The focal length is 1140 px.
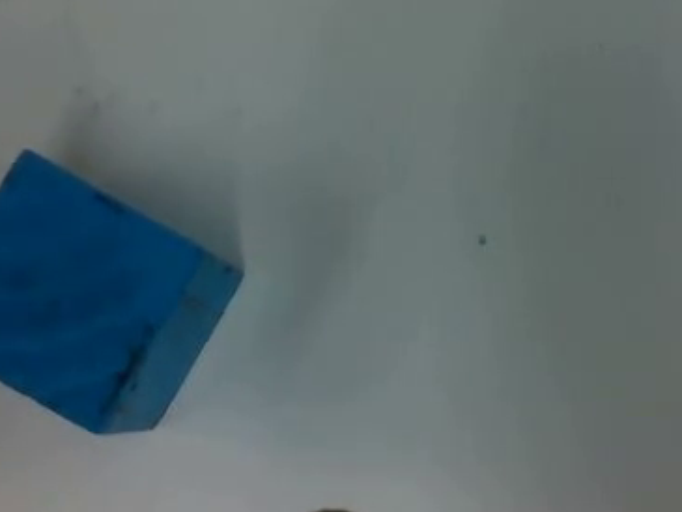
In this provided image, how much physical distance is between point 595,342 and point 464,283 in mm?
39

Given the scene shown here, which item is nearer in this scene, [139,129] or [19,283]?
[19,283]

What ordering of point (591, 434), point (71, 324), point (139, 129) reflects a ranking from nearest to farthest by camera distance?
point (71, 324) → point (591, 434) → point (139, 129)

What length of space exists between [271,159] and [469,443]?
95 mm

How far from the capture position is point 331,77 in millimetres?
318

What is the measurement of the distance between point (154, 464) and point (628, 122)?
0.158 metres

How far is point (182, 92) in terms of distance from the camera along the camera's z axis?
1.055 ft

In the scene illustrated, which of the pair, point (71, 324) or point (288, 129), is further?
point (288, 129)

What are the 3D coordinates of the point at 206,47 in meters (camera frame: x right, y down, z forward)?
(-0.037, -0.058, 0.323)

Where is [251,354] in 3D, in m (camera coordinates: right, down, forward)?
(-0.024, 0.027, 0.310)

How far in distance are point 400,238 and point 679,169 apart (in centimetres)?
7.8

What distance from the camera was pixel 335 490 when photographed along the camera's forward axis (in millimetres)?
303

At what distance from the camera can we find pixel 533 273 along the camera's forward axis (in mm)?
305

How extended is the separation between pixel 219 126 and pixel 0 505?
0.118 meters

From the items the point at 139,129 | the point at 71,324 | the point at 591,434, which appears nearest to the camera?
the point at 71,324

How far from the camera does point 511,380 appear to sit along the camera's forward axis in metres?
0.302

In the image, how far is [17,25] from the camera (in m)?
0.329

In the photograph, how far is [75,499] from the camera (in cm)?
30.9

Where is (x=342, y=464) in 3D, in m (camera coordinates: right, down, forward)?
(0.000, 0.056, 0.303)

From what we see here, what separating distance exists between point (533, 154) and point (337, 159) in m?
0.054

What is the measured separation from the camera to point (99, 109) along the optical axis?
0.323m

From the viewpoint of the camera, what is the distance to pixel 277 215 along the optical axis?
31.4 cm

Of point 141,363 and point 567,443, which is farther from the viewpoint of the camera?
point 567,443
